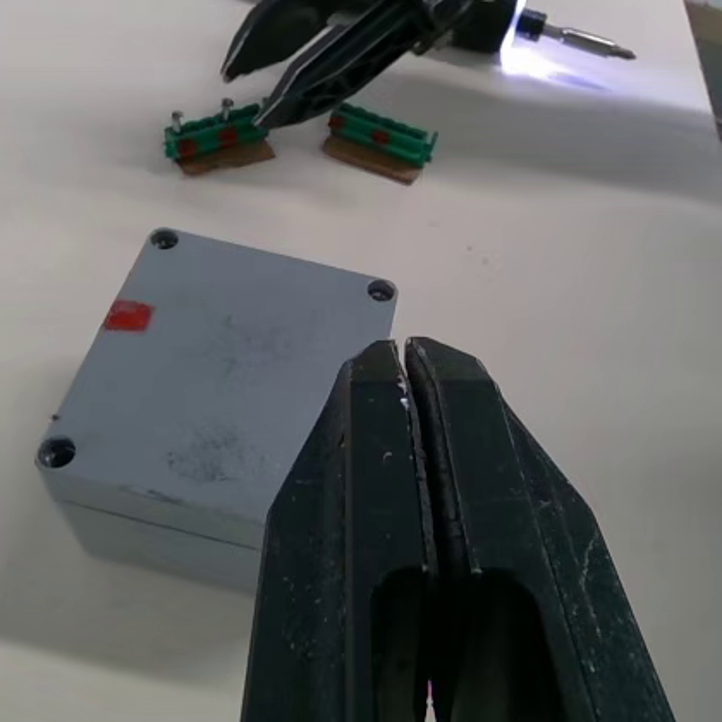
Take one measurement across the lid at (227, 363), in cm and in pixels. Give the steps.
True span ~ 7.7 cm
Endpoints: (146, 521), (283, 257)
Span in the image = sqrt((283 - 146)**2 + (521 - 257)**2) = 297 px
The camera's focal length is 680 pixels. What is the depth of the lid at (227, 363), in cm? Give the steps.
Depth = focal length * true span / span in the image = 680 * 7.7 / 297 = 17.6 cm
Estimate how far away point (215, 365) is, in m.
0.16
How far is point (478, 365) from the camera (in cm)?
8.1
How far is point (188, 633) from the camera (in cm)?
17.7
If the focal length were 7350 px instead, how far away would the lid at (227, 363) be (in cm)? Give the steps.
Depth = focal length * true span / span in the image = 7350 * 7.7 / 297 = 190.6 cm
